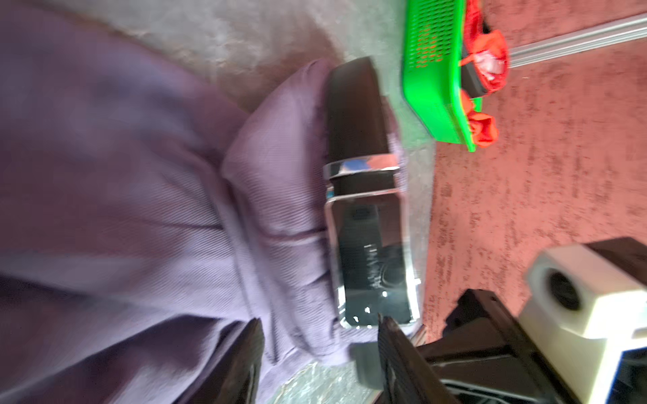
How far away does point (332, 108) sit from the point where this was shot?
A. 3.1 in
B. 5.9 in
B. 5.9 in
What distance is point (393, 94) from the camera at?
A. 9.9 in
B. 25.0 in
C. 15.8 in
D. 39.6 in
C. 15.8 in
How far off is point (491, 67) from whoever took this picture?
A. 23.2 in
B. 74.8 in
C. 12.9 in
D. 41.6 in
A. 23.2 in
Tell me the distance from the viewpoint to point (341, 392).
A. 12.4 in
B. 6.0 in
A. 12.4 in
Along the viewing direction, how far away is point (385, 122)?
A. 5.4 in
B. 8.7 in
A. 5.4 in
